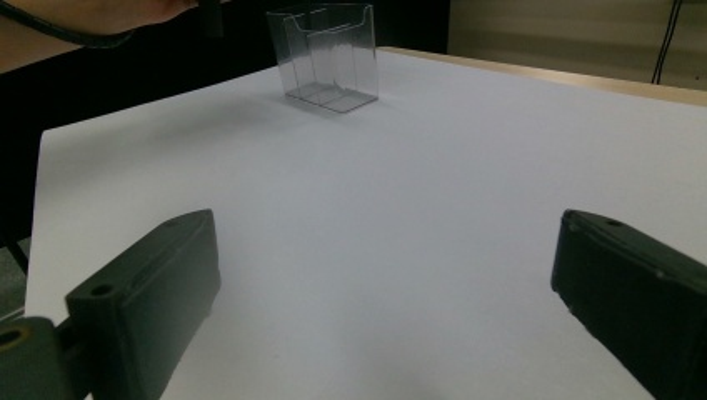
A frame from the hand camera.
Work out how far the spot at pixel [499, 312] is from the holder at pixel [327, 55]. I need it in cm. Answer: 29.6 cm.
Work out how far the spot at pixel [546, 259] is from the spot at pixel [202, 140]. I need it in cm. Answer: 34.3 cm.
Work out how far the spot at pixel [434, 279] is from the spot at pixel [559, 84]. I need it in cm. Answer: 32.3 cm.
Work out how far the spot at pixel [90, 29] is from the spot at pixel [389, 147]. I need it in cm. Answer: 30.7 cm.
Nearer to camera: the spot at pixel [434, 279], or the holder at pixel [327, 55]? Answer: The spot at pixel [434, 279].
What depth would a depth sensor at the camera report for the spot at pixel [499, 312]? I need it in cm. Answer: 17.1 cm.
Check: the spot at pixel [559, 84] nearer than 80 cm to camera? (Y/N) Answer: Y.
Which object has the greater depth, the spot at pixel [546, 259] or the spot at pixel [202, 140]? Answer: The spot at pixel [202, 140].
